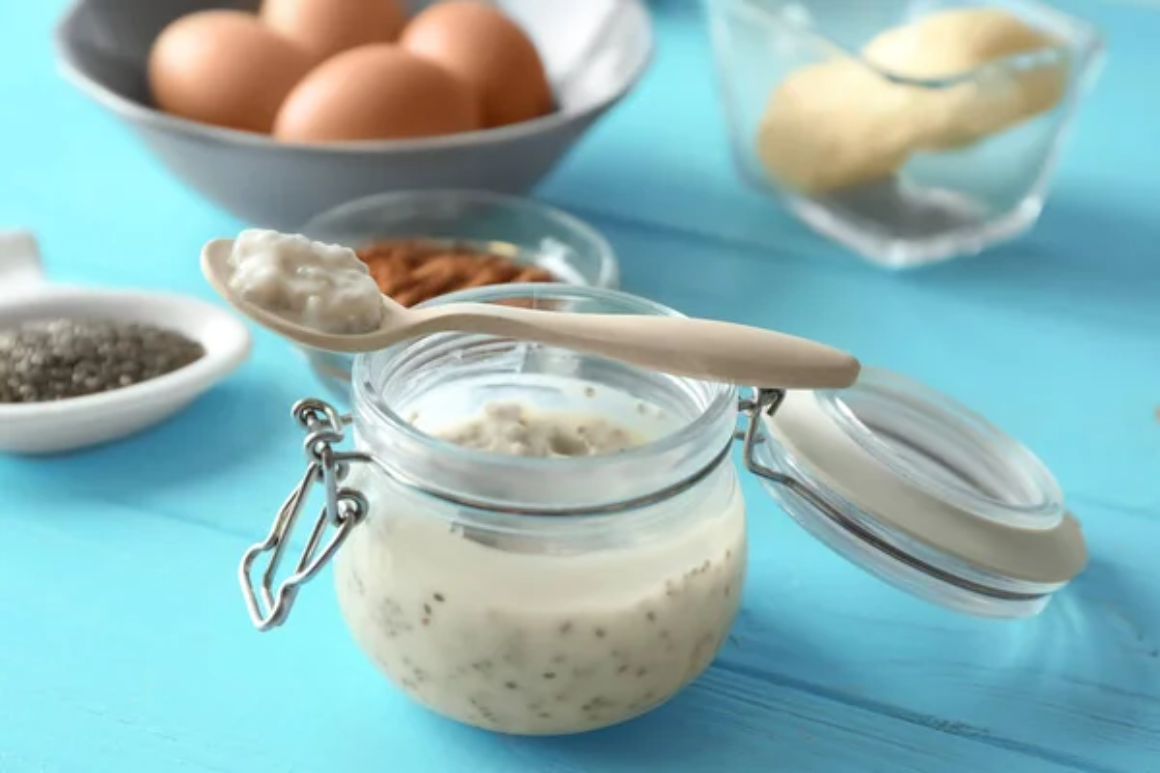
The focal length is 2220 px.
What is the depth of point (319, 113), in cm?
62.8
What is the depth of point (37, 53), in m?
0.809
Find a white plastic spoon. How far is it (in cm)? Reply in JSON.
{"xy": [579, 333], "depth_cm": 43.7}
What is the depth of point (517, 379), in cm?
49.8
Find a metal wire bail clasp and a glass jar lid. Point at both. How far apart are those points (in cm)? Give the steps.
Metal wire bail clasp: pixel (287, 518), depth: about 45.5 cm
Glass jar lid: pixel (921, 495), depth: about 46.3 cm
Gap in the image plane: about 13.1 cm
Depth gap = 46.3 - 45.5 = 0.8 cm
Straight-line distance = sqrt(gap in the image plane^2 + depth gap^2) = sqrt(13.1^2 + 0.8^2) = 13.1 cm
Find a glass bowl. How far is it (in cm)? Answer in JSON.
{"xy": [463, 229], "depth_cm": 64.7}
